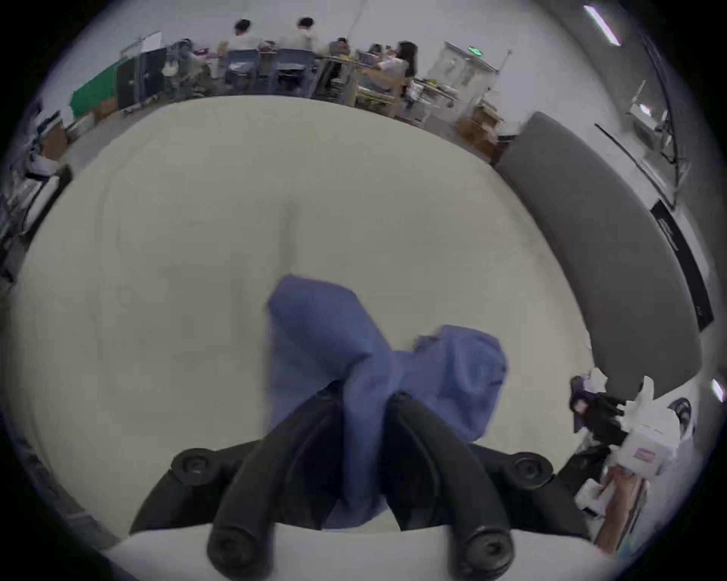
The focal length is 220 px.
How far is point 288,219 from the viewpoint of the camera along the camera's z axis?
12.57 inches

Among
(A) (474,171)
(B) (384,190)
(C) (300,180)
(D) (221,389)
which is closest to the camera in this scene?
(D) (221,389)

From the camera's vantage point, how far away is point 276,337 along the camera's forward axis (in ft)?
0.748

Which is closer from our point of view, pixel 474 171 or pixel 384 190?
pixel 384 190

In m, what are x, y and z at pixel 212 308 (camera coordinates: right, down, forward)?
(-0.181, 0.020, 0.217)

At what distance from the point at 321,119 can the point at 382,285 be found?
69.8 centimetres

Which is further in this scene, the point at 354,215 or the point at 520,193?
the point at 520,193

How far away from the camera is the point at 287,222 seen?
315 millimetres

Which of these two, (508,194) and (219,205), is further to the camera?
(508,194)

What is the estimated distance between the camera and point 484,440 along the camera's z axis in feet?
0.764

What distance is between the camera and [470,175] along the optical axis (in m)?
0.735

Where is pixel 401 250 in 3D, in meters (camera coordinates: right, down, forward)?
(0.065, -0.070, 0.362)

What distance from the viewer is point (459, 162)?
31.05 inches

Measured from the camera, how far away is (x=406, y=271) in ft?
1.118

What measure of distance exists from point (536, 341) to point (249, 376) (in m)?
0.539

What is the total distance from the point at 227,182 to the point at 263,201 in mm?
100

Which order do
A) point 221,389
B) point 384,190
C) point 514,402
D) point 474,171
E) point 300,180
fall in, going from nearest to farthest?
point 221,389 < point 514,402 < point 300,180 < point 384,190 < point 474,171

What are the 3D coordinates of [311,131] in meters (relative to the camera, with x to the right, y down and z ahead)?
(-0.159, -0.482, 0.520)

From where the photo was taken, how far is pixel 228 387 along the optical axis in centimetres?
18.3

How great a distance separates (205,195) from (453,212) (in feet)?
1.823

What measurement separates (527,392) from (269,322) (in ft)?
1.477

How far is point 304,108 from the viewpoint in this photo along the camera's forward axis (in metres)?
0.646

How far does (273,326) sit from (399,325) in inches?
6.36
